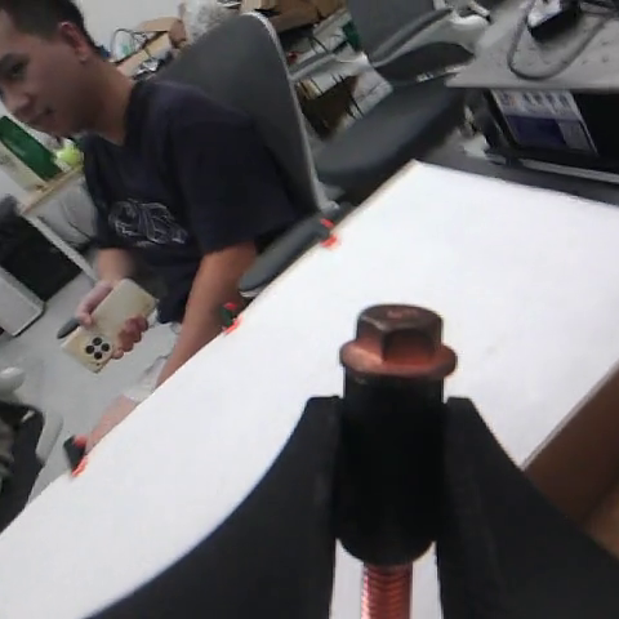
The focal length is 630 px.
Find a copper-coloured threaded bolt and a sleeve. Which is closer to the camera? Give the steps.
Copper-coloured threaded bolt: at (386, 586), depth ≈ 11.4 cm
Sleeve: at (236, 200), depth ≈ 90.3 cm
Depths: 11.4 < 90.3
Closer to the camera: copper-coloured threaded bolt
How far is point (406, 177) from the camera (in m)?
0.71
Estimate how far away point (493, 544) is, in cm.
7.7
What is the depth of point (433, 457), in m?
0.11
